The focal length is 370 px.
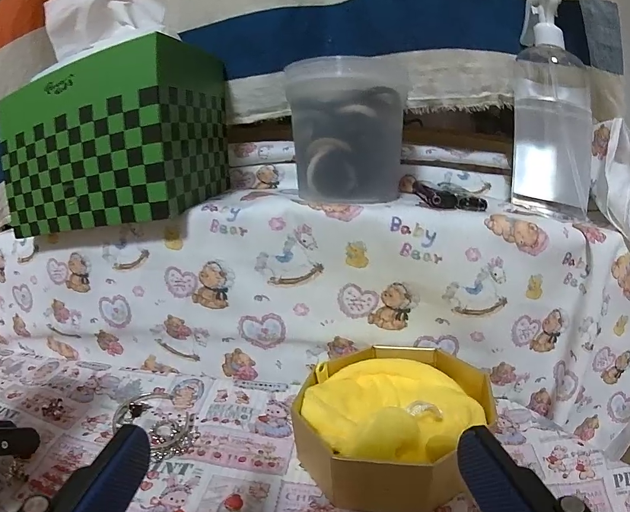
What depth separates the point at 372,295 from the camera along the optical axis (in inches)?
9.86

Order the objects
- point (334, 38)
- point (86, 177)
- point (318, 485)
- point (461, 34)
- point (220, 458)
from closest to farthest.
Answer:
point (318, 485) < point (220, 458) < point (86, 177) < point (461, 34) < point (334, 38)

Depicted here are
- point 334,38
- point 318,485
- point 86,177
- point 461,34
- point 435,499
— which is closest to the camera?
point 435,499

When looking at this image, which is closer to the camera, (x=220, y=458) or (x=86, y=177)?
(x=220, y=458)

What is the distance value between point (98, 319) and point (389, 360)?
9.83 inches

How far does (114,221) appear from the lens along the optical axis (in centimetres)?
23.2

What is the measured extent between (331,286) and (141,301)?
0.501ft

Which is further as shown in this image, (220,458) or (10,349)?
(10,349)

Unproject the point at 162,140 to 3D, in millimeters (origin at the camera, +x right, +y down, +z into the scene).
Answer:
(-96, -78, 213)

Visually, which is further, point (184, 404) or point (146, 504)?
point (184, 404)

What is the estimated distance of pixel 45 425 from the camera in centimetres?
20.5

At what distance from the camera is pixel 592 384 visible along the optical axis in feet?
0.782

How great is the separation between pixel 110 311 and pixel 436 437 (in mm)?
269

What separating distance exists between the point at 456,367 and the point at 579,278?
120mm

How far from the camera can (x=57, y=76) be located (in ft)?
0.645

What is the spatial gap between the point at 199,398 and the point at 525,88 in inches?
14.27

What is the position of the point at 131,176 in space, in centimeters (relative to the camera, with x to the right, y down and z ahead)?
(-12.2, -5.8, 22.0)

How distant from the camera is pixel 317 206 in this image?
240 mm

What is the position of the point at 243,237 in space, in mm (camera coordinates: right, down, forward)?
(-49, -13, 248)

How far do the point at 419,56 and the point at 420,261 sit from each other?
176mm

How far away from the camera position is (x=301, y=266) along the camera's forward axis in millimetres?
251

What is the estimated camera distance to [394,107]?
23.8 centimetres

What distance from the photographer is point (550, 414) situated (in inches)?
9.23
